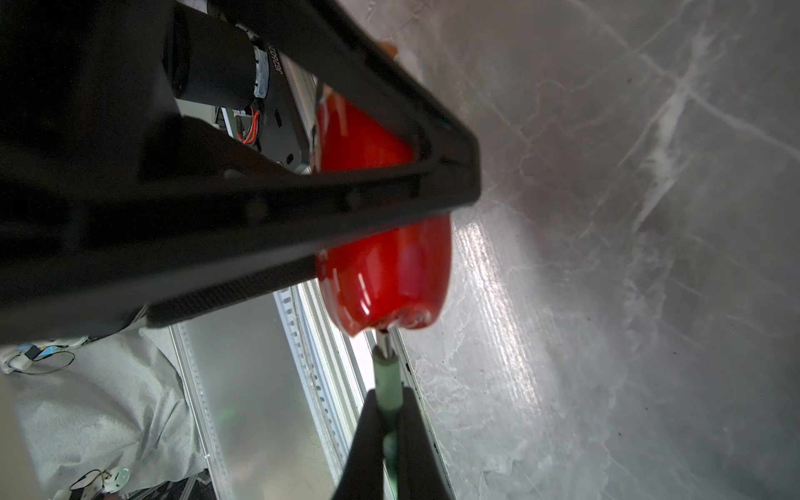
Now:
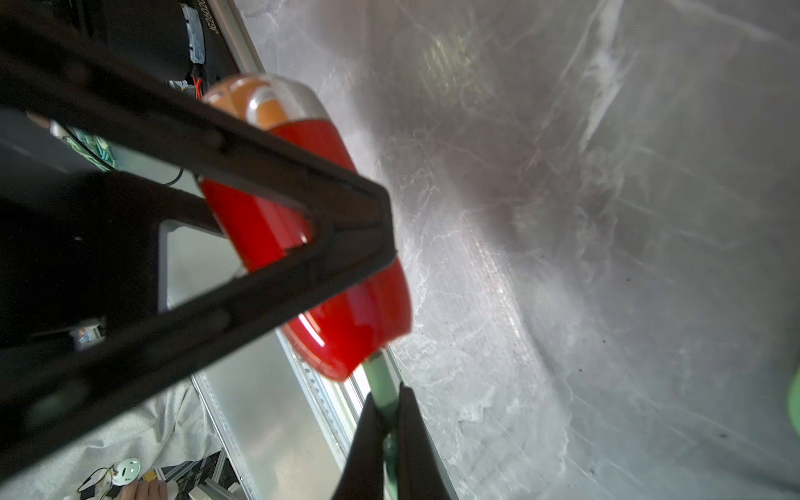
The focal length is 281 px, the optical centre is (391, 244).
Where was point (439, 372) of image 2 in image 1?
[469, 418]
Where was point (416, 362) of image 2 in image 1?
[444, 405]
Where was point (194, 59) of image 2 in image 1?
[257, 94]
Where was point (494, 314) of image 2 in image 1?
[534, 368]
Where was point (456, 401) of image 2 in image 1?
[484, 450]
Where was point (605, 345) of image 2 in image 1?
[647, 412]
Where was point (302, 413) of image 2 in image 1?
[308, 443]
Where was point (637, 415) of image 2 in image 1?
[677, 486]
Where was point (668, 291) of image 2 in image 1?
[713, 368]
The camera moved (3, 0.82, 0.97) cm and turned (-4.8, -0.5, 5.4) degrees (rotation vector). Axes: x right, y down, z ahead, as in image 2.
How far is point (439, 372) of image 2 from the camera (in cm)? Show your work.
In image 1: (469, 418)
Lens distortion: small, but non-square pixels can throw off triangulation
Depth by eye ≈ 18.1 cm
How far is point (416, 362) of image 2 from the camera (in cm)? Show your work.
In image 1: (444, 405)
Lens distortion: small, but non-square pixels can throw off triangulation
Depth by eye ≈ 19.1 cm
